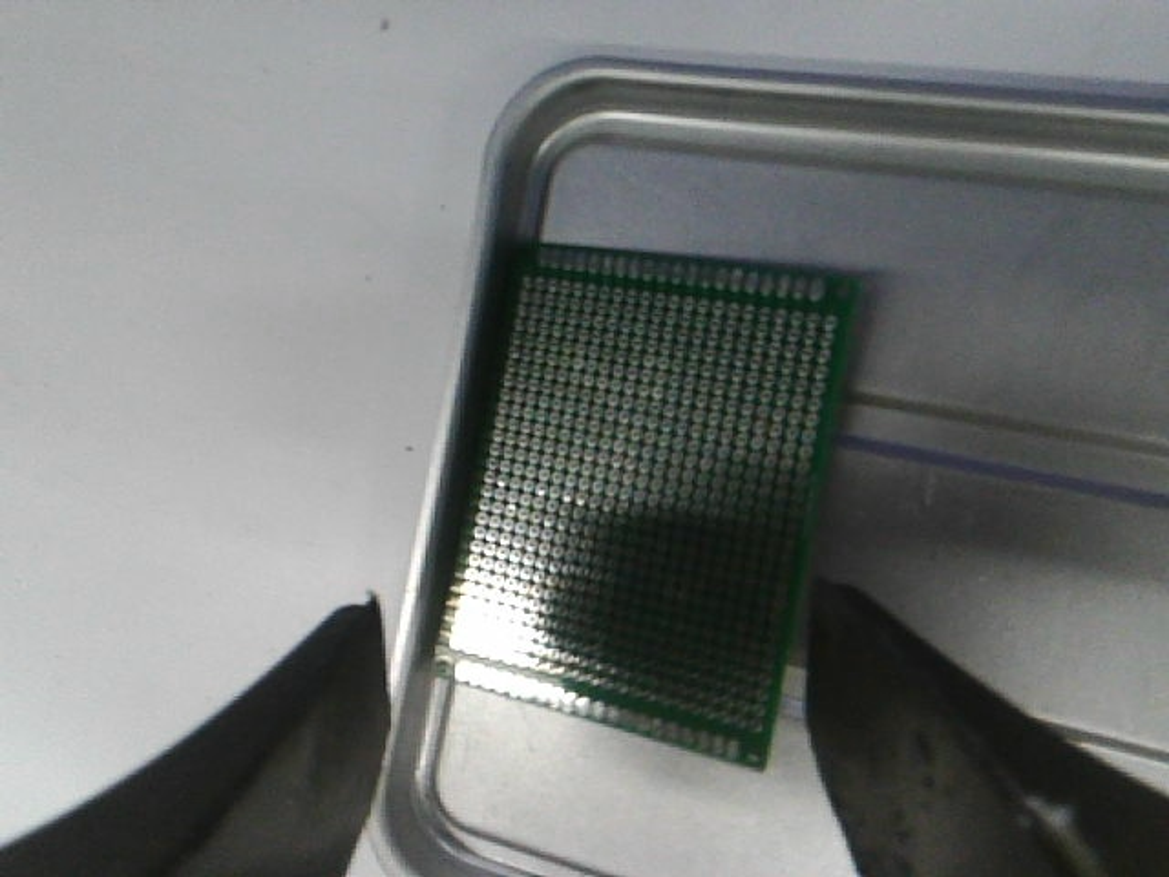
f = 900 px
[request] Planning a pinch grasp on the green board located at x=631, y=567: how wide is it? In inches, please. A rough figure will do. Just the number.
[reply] 2
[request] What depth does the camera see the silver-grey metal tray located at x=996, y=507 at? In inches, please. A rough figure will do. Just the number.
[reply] 6
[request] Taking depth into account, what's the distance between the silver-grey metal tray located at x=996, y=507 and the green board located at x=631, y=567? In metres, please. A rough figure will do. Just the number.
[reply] 0.06
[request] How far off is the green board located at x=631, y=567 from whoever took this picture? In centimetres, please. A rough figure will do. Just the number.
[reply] 16
